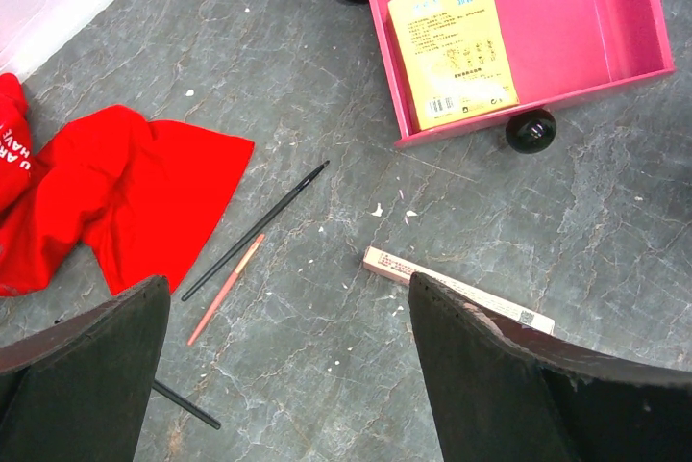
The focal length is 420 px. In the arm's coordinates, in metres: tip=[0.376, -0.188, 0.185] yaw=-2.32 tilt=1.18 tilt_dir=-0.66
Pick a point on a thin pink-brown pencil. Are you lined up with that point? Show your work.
Thin pink-brown pencil: at (254, 247)
Spot straight below the gripper: (336, 322)
Offset right in the picture ≈ -0.063 m
Offset up in the picture ≈ 0.059 m
Picture right, in the arm's axes = (cos(yaw), sin(yaw)) = (cos(-2.32), sin(-2.32)) = (-0.681, -0.732)
Picture up, in the arm's axes = (-sin(yaw), cos(yaw)) = (0.732, -0.681)
Move = offset right × picture right + offset up × picture up = -0.063 × (-0.681, -0.732) + 0.059 × (0.732, -0.681) = (0.086, 0.006) m
New position = tip + move = (0.376, -0.188) + (0.086, 0.006) = (0.462, -0.182) m
Length of the move = √(0.086² + 0.006²) = 0.086 m
Lined up (within 0.02 m)? 0.086 ≥ 0.02, so no
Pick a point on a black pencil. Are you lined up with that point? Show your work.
Black pencil: at (290, 196)
Spot straight below the gripper: (336, 322)
Offset right in the picture ≈ -0.033 m
Offset up in the picture ≈ 0.100 m
Picture right, in the arm's axes = (cos(yaw), sin(yaw)) = (cos(-2.32), sin(-2.32)) = (-0.681, -0.732)
Picture up, in the arm's axes = (-sin(yaw), cos(yaw)) = (0.732, -0.681)
Move = offset right × picture right + offset up × picture up = -0.033 × (-0.681, -0.732) + 0.100 × (0.732, -0.681) = (0.096, -0.044) m
New position = tip + move = (0.376, -0.188) + (0.096, -0.044) = (0.472, -0.232) m
Length of the move = √(0.096² + (-0.044)²) = 0.106 m
Lined up (within 0.02 m)? 0.106 ≥ 0.02, so no
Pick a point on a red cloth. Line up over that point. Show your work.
Red cloth: at (126, 187)
Spot straight below the gripper: (336, 322)
Offset right in the picture ≈ -0.178 m
Offset up in the picture ≈ 0.118 m
Picture right, in the arm's axes = (cos(yaw), sin(yaw)) = (cos(-2.32), sin(-2.32)) = (-0.681, -0.732)
Picture up, in the arm's axes = (-sin(yaw), cos(yaw)) = (0.732, -0.681)
Move = offset right × picture right + offset up × picture up = -0.178 × (-0.681, -0.732) + 0.118 × (0.732, -0.681) = (0.208, 0.050) m
New position = tip + move = (0.376, -0.188) + (0.208, 0.050) = (0.584, -0.138) m
Length of the move = √(0.208² + 0.050²) = 0.214 m
Already lined up (within 0.02 m)? 0.214 ≥ 0.02, so no
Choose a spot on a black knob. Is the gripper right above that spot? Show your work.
Black knob: at (531, 130)
Spot straight below the gripper: (336, 322)
Offset right in the picture ≈ 0.137 m
Offset up in the picture ≈ 0.117 m
Picture right, in the arm's axes = (cos(yaw), sin(yaw)) = (cos(-2.32), sin(-2.32)) = (-0.681, -0.732)
Picture up, in the arm's axes = (-sin(yaw), cos(yaw)) = (0.732, -0.681)
Move = offset right × picture right + offset up × picture up = 0.137 × (-0.681, -0.732) + 0.117 × (0.732, -0.681) = (-0.008, -0.180) m
New position = tip + move = (0.376, -0.188) + (-0.008, -0.180) = (0.368, -0.368) m
Length of the move = √((-0.008)² + (-0.180)²) = 0.180 m
Lined up (within 0.02 m)? 0.180 ≥ 0.02, so no
